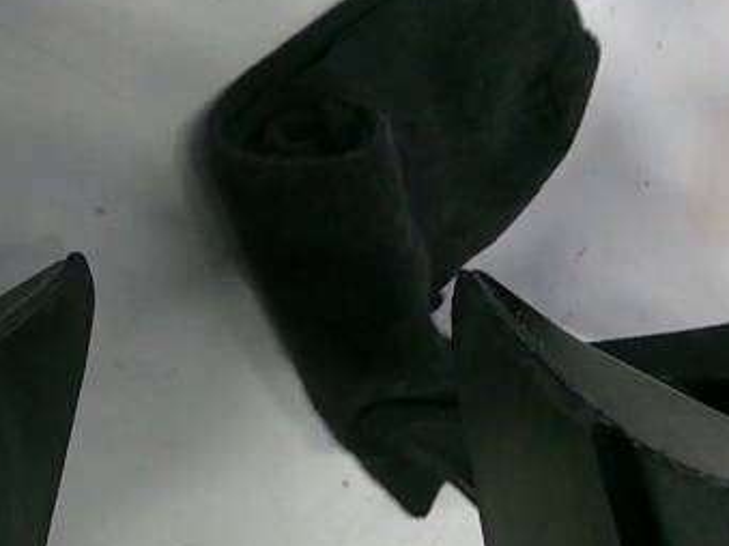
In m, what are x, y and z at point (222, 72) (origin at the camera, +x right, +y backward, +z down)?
(-0.029, -0.168, -0.041)

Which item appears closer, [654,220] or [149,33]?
[149,33]

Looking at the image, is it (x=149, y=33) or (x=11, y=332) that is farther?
(x=149, y=33)

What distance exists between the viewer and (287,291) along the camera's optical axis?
179 millimetres

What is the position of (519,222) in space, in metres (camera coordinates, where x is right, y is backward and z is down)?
(0.048, -0.268, -0.016)

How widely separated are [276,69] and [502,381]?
0.09m

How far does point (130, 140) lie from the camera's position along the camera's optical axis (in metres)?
0.16

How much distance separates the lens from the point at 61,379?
0.13 metres

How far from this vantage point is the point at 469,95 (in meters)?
0.22

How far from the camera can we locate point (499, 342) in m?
0.12

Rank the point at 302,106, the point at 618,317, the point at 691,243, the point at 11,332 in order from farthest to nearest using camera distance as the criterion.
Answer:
the point at 691,243 > the point at 618,317 > the point at 302,106 > the point at 11,332

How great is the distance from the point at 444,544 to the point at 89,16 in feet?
0.78

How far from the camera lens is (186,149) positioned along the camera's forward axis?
0.17 metres

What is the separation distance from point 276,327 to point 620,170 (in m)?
0.15

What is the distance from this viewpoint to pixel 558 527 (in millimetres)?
92

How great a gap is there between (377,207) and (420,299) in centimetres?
2.6

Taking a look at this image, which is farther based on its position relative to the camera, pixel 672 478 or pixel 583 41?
pixel 583 41

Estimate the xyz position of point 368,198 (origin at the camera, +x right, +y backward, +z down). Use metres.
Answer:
(0.001, -0.167, -0.015)

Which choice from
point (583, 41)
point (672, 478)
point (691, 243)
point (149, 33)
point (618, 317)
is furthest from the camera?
point (691, 243)

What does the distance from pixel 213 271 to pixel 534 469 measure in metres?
0.10

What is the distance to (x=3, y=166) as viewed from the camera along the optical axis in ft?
0.47

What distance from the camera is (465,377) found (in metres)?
0.14
